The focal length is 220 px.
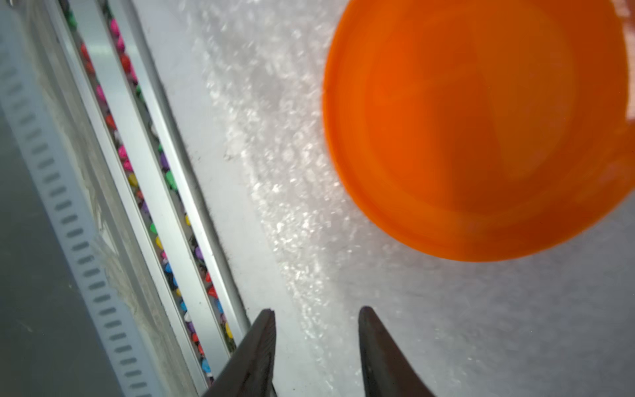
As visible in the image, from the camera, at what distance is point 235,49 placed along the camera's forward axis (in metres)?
0.14

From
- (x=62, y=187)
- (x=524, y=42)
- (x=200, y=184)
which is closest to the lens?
(x=524, y=42)

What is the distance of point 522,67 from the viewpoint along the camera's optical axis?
4.61 inches

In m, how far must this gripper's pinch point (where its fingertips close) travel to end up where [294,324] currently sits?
0.08

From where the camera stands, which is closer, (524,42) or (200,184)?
(524,42)

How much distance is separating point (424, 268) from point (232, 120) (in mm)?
153

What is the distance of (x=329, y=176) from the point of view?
0.468ft

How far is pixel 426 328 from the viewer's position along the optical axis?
0.14 meters

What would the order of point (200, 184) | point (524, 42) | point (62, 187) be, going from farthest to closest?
1. point (62, 187)
2. point (200, 184)
3. point (524, 42)

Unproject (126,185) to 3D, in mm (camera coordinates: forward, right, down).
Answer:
(172, -145, -8)

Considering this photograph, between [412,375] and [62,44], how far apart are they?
0.922 ft

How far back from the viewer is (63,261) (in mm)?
191

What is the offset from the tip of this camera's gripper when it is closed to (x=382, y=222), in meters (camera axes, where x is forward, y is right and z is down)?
(0.033, 0.039, -0.037)

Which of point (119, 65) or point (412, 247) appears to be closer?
point (412, 247)

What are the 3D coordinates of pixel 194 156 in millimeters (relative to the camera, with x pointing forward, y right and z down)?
(156, -83, -26)

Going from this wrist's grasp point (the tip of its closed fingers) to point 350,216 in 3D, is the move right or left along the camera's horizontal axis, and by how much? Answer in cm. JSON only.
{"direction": "right", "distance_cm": 2.3}

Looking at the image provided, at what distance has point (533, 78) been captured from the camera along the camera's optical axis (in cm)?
11.7

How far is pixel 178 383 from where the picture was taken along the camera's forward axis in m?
0.19

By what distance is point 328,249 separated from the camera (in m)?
0.15

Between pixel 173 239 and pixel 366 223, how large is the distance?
0.475 ft

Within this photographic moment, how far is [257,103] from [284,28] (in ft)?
0.14

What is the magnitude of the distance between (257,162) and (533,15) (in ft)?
0.55

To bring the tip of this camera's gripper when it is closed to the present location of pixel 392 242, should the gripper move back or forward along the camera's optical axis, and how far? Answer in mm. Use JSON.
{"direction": "forward", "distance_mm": 46}

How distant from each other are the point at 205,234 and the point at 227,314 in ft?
0.20

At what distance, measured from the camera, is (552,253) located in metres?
0.13

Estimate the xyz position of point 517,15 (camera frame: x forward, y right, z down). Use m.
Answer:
(0.115, 0.106, -0.087)

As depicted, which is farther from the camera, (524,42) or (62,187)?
(62,187)
